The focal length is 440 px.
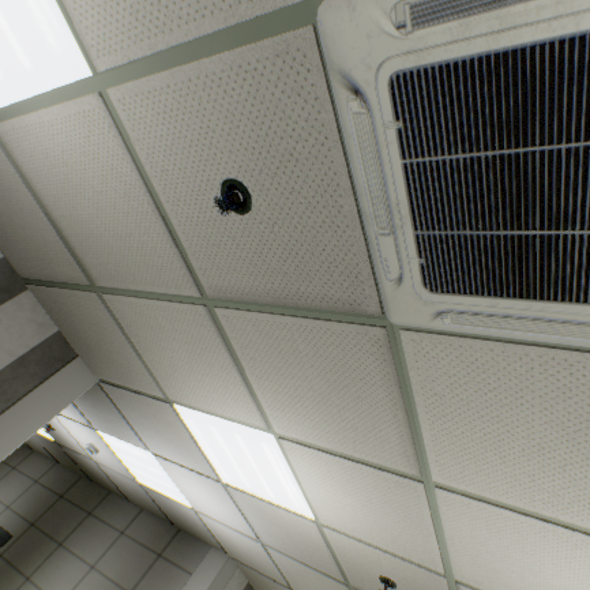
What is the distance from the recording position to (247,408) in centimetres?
268

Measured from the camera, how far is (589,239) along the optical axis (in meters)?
1.00

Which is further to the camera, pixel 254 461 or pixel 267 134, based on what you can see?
pixel 254 461

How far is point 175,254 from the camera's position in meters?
2.13

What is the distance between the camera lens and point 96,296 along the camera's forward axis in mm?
2897

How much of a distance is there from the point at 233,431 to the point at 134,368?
2.93 ft

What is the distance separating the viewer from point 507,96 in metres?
0.94

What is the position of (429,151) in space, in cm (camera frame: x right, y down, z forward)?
(35, -37, 111)

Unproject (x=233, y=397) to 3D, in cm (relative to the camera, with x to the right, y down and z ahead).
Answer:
(-36, 63, 269)

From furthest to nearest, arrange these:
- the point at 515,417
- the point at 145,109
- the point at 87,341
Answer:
1. the point at 87,341
2. the point at 145,109
3. the point at 515,417

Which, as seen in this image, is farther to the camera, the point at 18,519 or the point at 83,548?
the point at 18,519

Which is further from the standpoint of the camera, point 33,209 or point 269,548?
point 269,548

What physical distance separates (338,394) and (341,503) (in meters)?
1.12

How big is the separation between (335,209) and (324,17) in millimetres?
539

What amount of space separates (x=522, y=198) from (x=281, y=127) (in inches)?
29.7

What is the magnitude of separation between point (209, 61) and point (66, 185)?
4.12 feet

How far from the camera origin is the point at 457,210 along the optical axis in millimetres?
1153

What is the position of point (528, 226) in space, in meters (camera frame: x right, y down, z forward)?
(0.60, -0.17, 1.07)

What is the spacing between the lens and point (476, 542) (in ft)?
7.11

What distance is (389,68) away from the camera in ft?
3.46

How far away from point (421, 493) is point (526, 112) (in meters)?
1.91

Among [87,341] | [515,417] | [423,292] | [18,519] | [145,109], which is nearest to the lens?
[423,292]

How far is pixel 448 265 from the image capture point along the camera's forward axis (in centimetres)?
126
